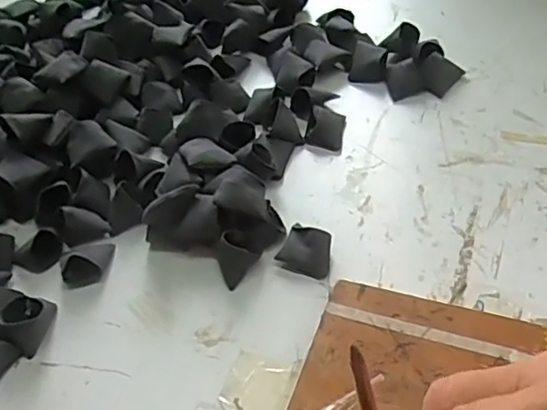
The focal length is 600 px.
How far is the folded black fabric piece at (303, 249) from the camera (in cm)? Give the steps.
Endpoints: (275, 254), (329, 271)
Actual size ≈ 4.6 cm
Apparent size = √((329 − 275)² + (271 − 254)²) = 57 px
Distance from the camera = focal length × actual size ÷ apparent size = 600 × 4.6 ÷ 57 = 48.4 cm
